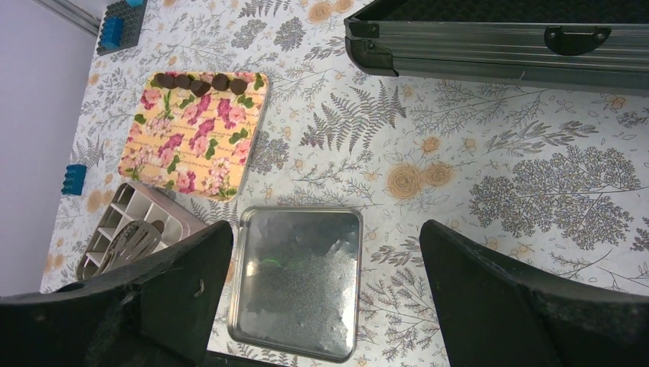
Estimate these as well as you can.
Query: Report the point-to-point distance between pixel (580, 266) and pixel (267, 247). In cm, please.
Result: 36.6
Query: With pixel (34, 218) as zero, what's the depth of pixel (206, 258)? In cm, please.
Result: -58.7
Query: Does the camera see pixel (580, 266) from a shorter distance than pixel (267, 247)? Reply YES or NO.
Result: YES.
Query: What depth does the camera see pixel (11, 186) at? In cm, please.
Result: 67.1
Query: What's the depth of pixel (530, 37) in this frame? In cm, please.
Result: 21.9
